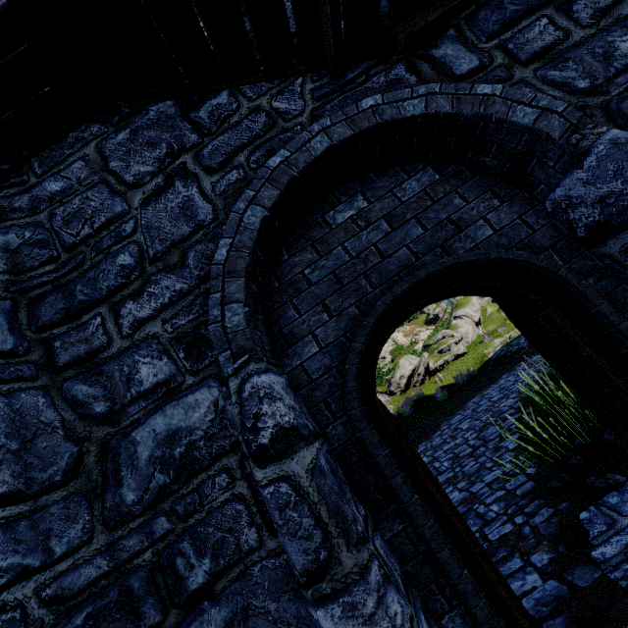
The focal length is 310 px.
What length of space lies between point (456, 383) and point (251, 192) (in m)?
15.3

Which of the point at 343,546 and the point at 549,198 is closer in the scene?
the point at 343,546

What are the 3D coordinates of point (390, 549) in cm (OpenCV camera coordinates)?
(57, 176, 235)

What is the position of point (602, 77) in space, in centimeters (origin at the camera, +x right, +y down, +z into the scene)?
(232, -190, 252)

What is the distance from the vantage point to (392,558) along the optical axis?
2.25 meters

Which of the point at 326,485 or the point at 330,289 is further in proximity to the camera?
the point at 330,289

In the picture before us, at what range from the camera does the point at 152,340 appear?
8.43ft

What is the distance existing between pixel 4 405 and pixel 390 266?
313cm

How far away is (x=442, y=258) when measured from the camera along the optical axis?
2.87m

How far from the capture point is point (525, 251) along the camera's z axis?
2.67m

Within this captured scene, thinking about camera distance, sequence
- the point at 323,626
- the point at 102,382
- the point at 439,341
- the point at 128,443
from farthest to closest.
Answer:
the point at 439,341 > the point at 102,382 > the point at 128,443 > the point at 323,626

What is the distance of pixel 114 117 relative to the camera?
326 cm

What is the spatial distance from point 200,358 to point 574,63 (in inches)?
153

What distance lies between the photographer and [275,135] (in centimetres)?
289

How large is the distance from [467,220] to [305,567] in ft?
9.76

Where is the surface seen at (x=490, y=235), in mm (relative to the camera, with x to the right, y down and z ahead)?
(1600, -708, 2852)

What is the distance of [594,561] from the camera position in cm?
284

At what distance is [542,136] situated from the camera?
7.96 ft

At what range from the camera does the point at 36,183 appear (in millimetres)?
3215

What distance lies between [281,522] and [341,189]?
2.88 meters

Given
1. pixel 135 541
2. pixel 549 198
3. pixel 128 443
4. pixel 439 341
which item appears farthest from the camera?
pixel 439 341

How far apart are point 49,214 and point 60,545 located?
2.85 meters

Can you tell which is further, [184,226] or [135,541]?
[184,226]
